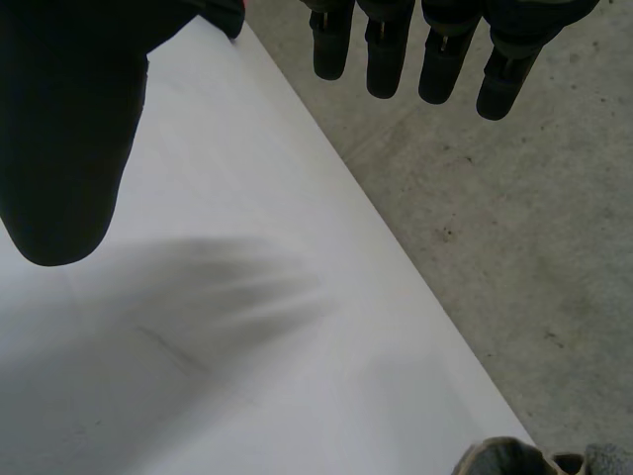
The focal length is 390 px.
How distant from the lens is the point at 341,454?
0.240 metres

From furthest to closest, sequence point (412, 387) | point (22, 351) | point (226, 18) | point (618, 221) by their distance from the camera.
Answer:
1. point (226, 18)
2. point (618, 221)
3. point (412, 387)
4. point (22, 351)

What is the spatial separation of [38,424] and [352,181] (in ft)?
1.895

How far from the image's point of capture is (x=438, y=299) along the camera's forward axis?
629 millimetres

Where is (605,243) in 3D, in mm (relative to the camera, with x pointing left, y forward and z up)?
(-396, 522, -13)

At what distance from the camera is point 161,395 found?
17.5cm

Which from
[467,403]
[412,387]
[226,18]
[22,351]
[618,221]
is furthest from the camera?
[226,18]

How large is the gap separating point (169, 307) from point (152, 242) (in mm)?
43

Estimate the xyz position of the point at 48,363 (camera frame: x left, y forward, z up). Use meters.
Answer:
(0.102, 0.149, -0.050)

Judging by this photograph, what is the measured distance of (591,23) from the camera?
0.527 m

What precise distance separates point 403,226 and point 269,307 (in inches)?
16.88

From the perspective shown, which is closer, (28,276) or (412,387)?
(28,276)

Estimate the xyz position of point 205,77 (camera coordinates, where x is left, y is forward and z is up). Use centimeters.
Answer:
(12.5, 45.1, 18.2)

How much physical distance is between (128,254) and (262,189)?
187 millimetres

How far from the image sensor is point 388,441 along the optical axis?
0.929 feet

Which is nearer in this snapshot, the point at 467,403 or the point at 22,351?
the point at 22,351

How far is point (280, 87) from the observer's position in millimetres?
687

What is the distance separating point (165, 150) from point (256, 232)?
95mm

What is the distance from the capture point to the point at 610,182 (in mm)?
518

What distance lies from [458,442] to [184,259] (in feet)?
1.022

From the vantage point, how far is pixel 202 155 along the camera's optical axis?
1.100 ft

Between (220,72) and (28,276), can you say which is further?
(220,72)

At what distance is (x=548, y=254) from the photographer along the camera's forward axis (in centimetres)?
55.5
